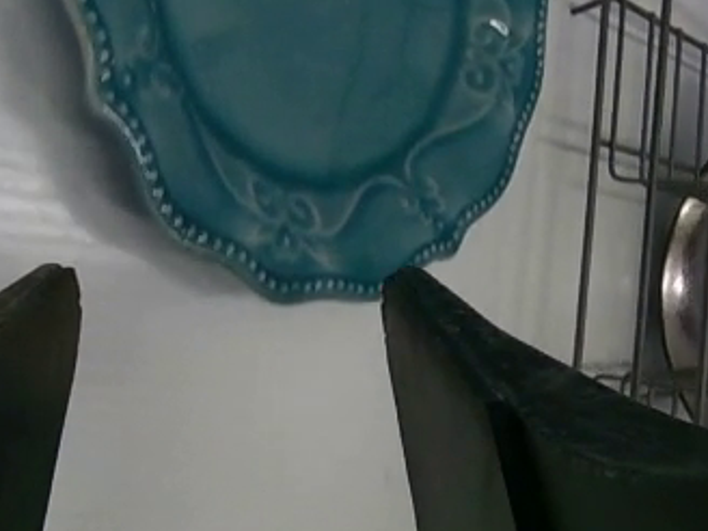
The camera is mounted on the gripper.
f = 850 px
Tell me the distance from the camera to the spot at pixel [96, 370]. Give it in centimetres.
21.3 centimetres

Is distance camera to the spot at pixel [180, 5] smaller than 10 centimetres?
nope

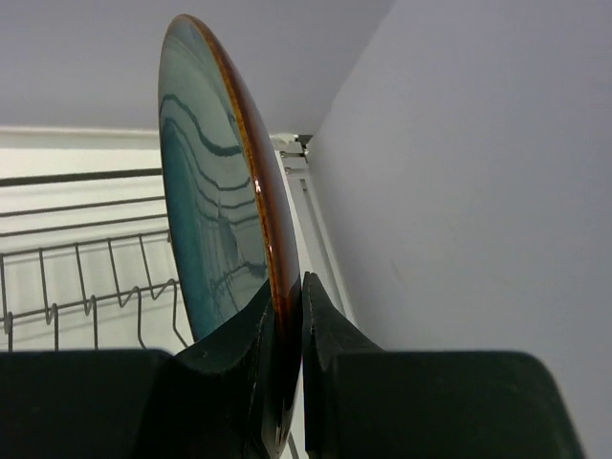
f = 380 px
Tell me the distance from the camera to the spot at pixel [175, 109]. Give it in centimetres.
20.6 centimetres

Is distance camera to the spot at pixel [531, 73] smaller than 15 centimetres?
nope

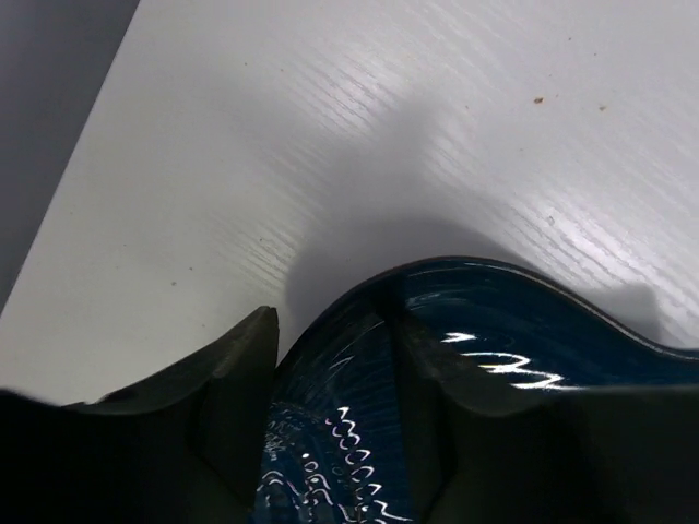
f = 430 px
Tell me the distance from the camera to the spot at pixel [629, 318]. Give it in centimetres.
15.2 centimetres

Is distance camera to the spot at pixel [176, 34] smaller than 7 centimetres?
nope

